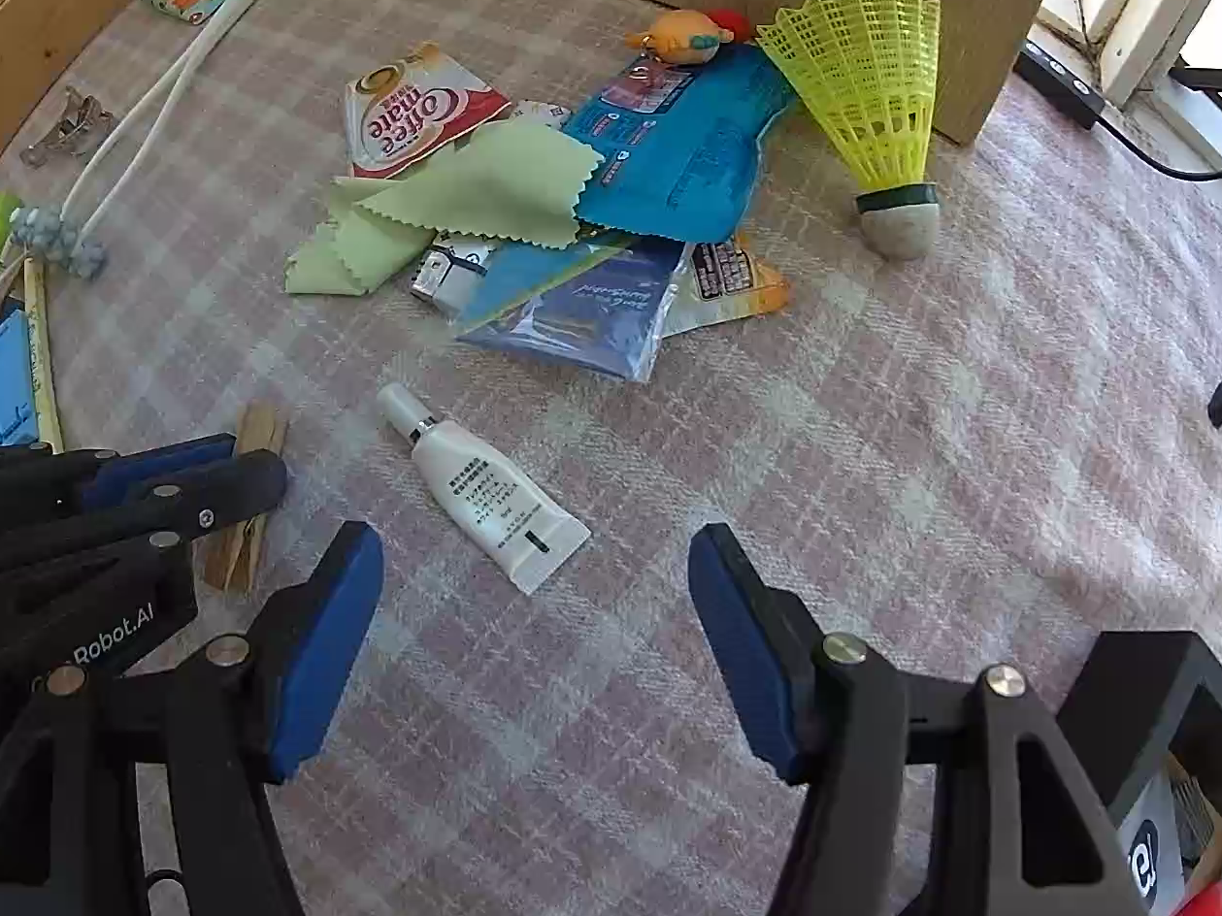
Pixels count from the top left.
Along its longest axis, how long is the white bottle? Round it. Don't use digits.
Three inches

Please tell me the depth of the white bottle as seen from the camera. Round it. Don't use digits.
Six inches

